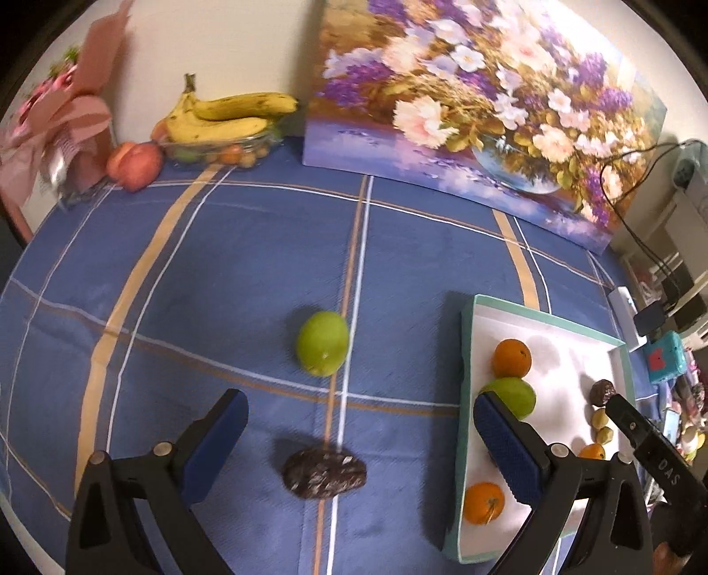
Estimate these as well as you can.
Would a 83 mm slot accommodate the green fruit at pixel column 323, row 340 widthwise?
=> Yes
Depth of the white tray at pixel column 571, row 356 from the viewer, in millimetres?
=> 249 mm
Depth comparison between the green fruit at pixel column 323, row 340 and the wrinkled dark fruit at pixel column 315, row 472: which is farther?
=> The green fruit
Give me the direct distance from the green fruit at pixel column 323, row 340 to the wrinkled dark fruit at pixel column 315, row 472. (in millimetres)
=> 88 mm
